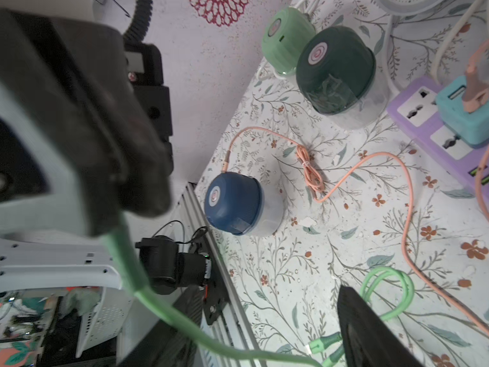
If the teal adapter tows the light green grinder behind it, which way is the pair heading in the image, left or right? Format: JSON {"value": "right"}
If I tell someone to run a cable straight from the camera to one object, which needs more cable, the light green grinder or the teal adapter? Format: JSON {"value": "the light green grinder"}
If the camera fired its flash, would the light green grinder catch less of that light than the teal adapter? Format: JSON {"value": "yes"}
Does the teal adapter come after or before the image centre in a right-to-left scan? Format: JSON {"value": "before"}
